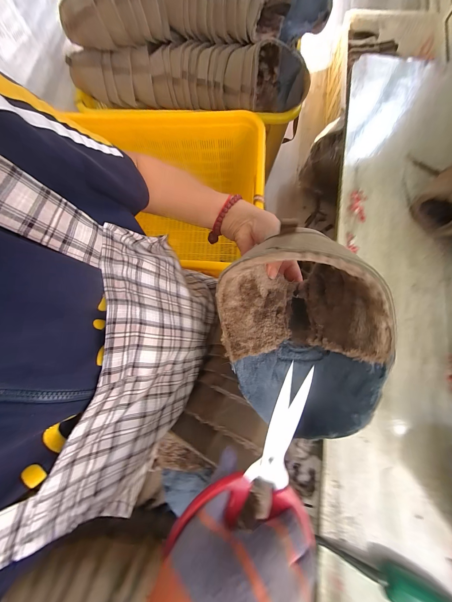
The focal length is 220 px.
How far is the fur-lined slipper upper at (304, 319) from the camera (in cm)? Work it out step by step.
Endpoints: (304, 227), (306, 439)
Real size ≈ 22.0 cm
Size in pixels = √((306 − 304)² + (439 − 227)²) = 212 px
Distance = focal length × real size ÷ size in pixels = 220 × 22.0 ÷ 212 = 22.8 cm
